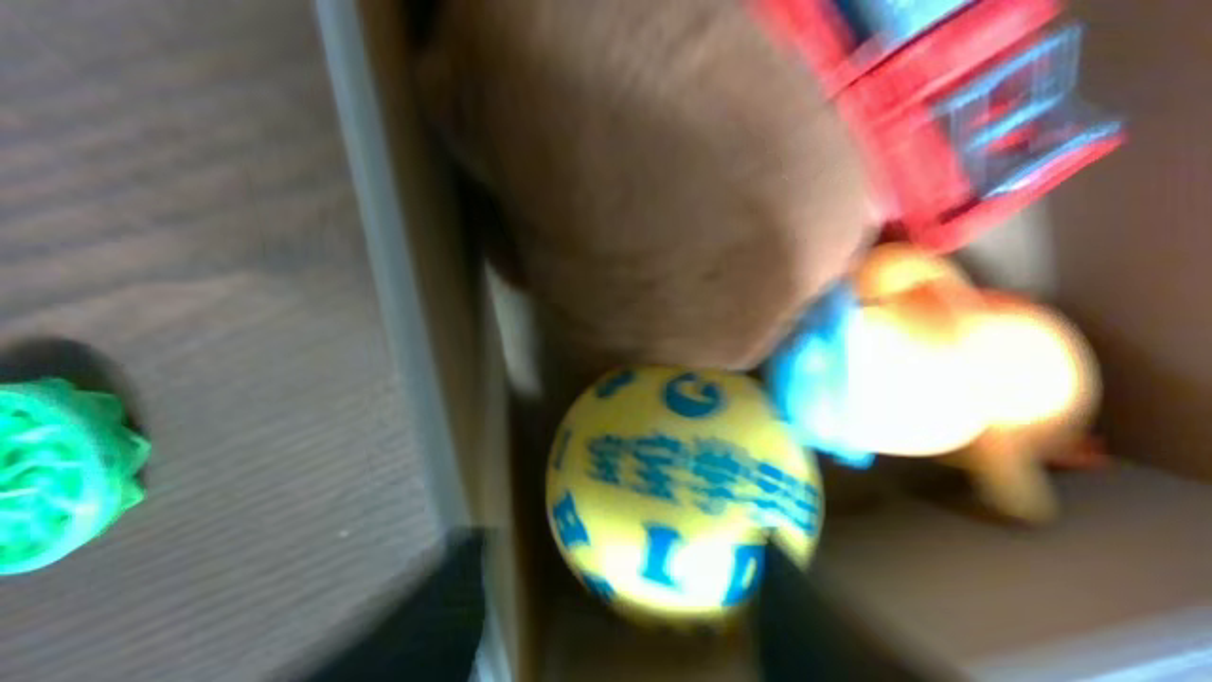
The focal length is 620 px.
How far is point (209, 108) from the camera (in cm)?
18.4
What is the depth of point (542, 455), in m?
0.196
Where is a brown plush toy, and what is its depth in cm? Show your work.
Location: (633, 116)
Endpoints: (510, 228), (806, 70)
Apparent span = √((806 - 510)² + (228 - 70)²) = 336 px
True span ≈ 6.3 cm
Distance = focal length × true span / apparent span = 620 × 6.3 / 336 = 11.6 cm
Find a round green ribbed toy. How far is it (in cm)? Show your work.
Location: (72, 455)
Endpoints: (74, 387), (74, 548)
Apparent span = 548 - 387 = 161 px
True span ≈ 4.5 cm
Distance = focal length × true span / apparent span = 620 × 4.5 / 161 = 17.3 cm
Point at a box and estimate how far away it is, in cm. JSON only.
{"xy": [1074, 599], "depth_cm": 12.5}
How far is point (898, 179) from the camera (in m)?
0.144
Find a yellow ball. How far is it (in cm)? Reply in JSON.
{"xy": [684, 480], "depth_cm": 12.2}
